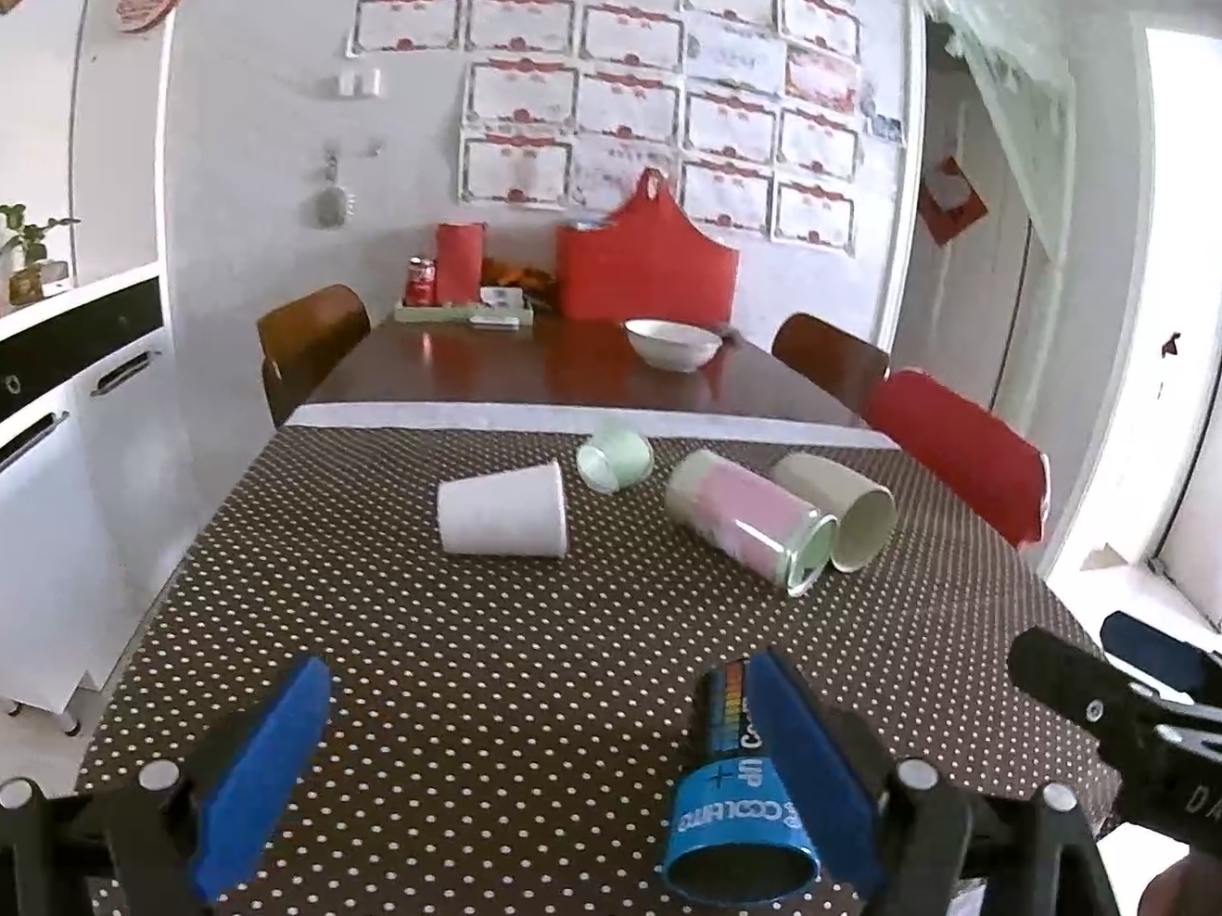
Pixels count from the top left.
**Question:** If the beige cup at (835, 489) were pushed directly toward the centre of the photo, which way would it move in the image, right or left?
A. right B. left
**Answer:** B. left

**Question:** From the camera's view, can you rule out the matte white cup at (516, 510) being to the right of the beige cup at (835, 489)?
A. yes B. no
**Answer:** A. yes

